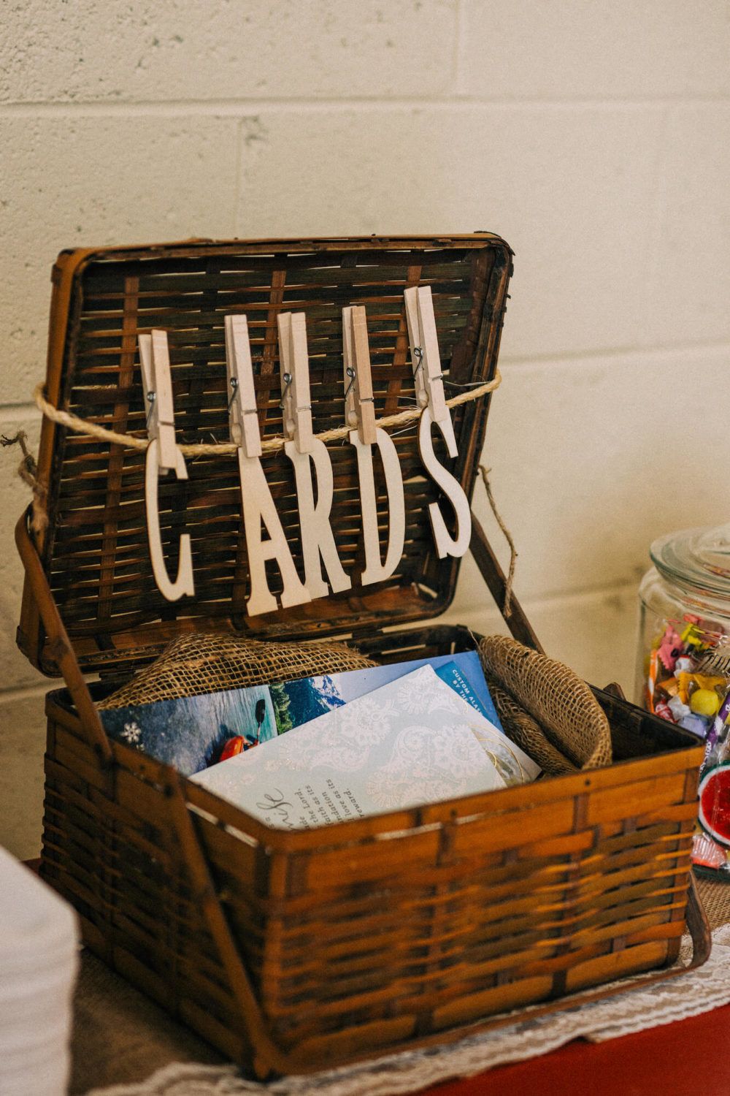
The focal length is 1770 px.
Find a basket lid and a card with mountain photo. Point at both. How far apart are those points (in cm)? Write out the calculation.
Basket lid: at (212, 486), depth ≈ 87.4 cm
Card with mountain photo: at (271, 710), depth ≈ 85.3 cm
Offset in the image plane ≈ 11.3 cm
Depth offset = 87.4 − 85.3 = 2.1 cm
Straight-line distance = √(offset in the image plane² + depth offset²) = √(11.3² + 2.1²) = 11.5 cm
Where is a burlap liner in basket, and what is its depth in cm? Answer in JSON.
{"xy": [506, 668], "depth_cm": 90.4}
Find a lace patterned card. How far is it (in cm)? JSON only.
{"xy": [370, 758], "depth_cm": 83.1}
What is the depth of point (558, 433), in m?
1.12
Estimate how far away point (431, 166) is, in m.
1.02
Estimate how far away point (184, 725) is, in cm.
82.9
